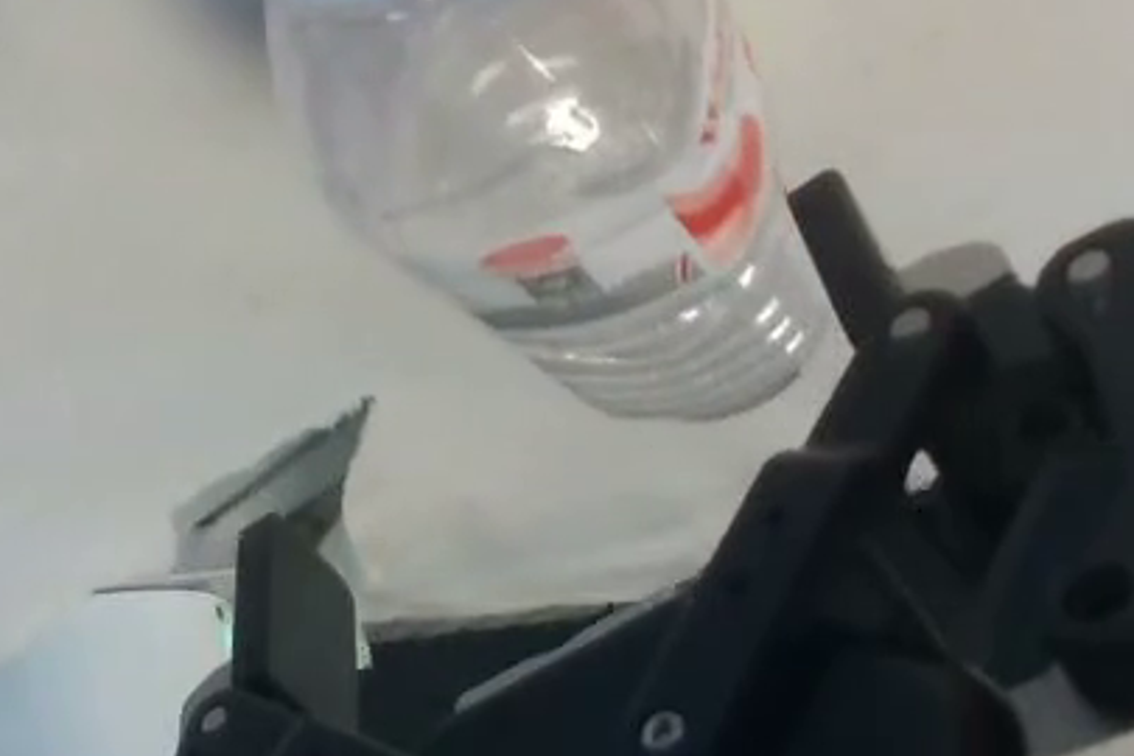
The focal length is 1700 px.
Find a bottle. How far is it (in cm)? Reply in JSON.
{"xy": [522, 91], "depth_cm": 22.8}
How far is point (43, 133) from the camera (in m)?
0.326
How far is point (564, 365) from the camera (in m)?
0.329
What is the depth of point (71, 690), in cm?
67.0
